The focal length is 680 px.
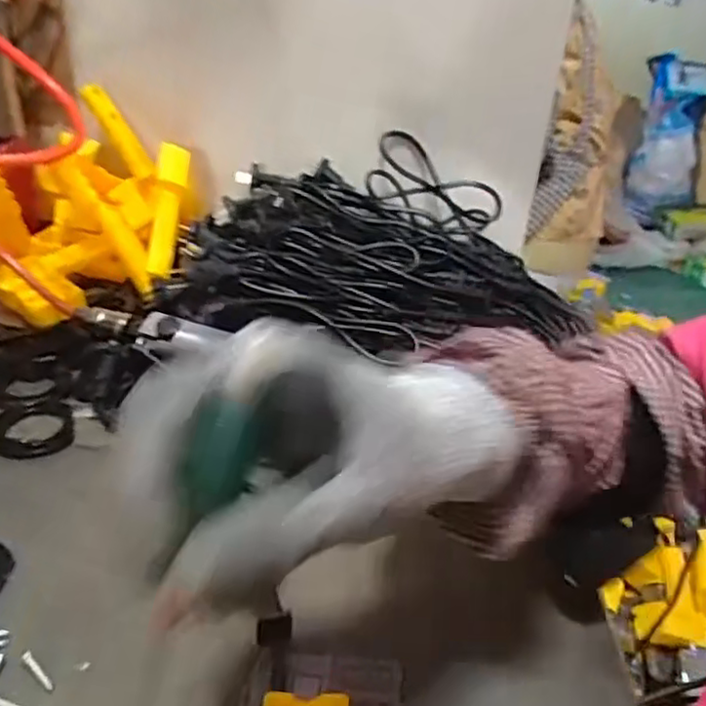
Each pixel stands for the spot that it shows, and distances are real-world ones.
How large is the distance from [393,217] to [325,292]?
13.7 cm

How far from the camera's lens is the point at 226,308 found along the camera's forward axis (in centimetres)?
57.7

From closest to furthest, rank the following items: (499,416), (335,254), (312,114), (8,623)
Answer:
1. (499,416)
2. (8,623)
3. (335,254)
4. (312,114)

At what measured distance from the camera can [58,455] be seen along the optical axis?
431mm

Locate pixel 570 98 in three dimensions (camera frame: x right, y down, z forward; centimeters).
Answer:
(36.6, -42.9, 113.6)

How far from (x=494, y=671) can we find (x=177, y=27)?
76.5cm

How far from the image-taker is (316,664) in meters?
0.318

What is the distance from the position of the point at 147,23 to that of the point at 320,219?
0.359 meters

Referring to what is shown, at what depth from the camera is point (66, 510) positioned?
37.8cm

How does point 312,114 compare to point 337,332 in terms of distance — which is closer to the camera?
point 337,332

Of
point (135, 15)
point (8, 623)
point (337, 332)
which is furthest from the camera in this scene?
point (135, 15)

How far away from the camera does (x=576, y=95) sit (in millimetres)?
1142

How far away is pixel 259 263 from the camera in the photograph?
1.970ft

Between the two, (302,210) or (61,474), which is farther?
(302,210)

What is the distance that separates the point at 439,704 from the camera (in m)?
0.308

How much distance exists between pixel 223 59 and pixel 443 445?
0.779m

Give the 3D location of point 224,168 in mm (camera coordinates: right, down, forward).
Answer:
(-230, -332, 1213)

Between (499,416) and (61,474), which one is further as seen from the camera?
(61,474)

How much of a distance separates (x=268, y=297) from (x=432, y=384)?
1.160 feet

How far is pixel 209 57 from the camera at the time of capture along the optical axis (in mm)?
870

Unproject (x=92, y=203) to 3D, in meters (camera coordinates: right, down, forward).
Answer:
(-0.232, -0.133, 0.600)

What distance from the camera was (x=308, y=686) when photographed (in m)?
0.314

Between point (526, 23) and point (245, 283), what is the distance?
17.38 inches
